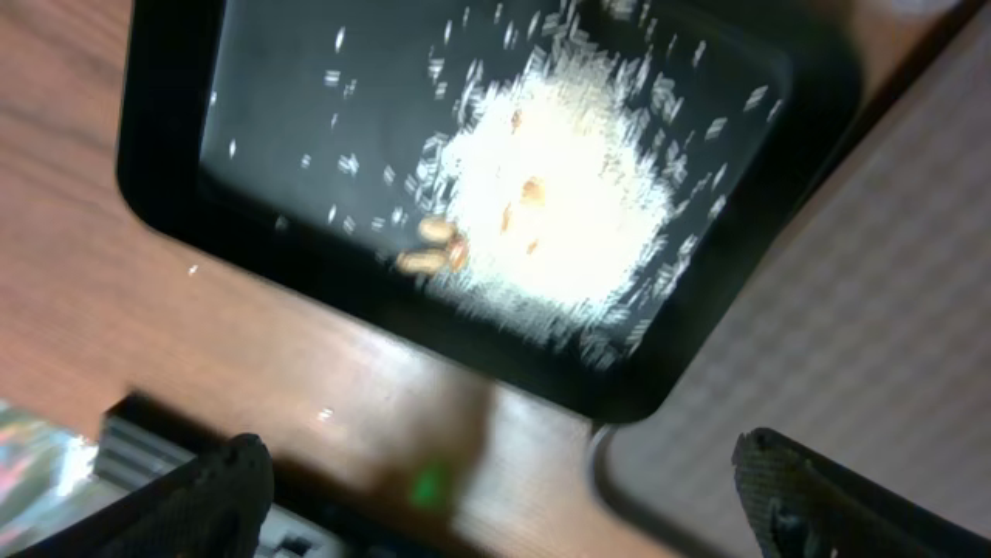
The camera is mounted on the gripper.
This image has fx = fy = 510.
<question>To grab the black tray at (242, 203), do I steer left or right?</question>
<answer>Going by the photo, left.</answer>
<question>In the approach direction, what's the distance between the fingertips and the black tray at (242, 203)? In m, please.</question>
<answer>Around 0.183m forward.</answer>
